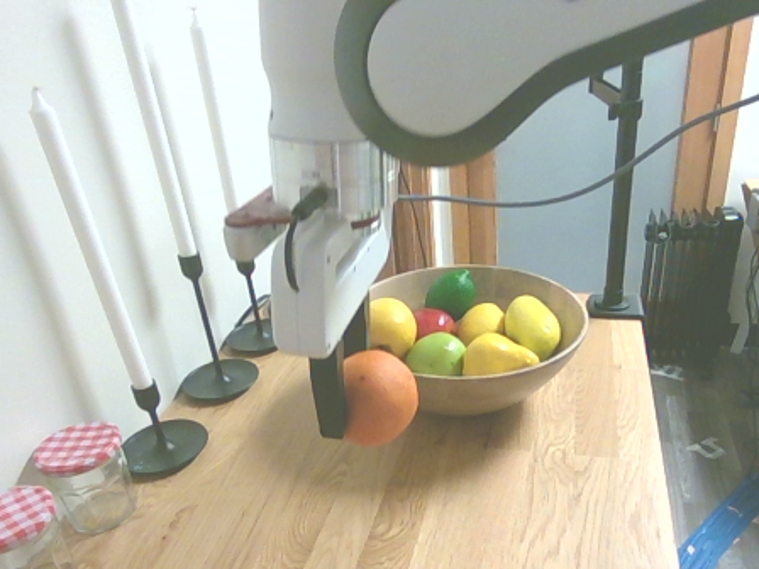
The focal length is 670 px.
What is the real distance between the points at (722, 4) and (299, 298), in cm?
26.1
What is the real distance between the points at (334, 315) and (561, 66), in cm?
20.2
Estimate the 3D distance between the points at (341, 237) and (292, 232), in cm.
5.1
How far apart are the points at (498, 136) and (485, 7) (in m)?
0.057
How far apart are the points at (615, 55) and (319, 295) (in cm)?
20.4
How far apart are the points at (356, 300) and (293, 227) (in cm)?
10.2
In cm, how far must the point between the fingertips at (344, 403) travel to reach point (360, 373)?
3.2
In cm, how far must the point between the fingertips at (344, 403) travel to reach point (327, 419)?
3.8
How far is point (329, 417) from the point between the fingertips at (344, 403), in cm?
3.9
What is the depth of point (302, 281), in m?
0.397
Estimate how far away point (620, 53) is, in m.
0.302
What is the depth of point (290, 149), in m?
0.420
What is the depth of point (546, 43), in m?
0.299
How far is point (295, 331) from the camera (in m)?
0.409
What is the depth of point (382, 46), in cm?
30.1
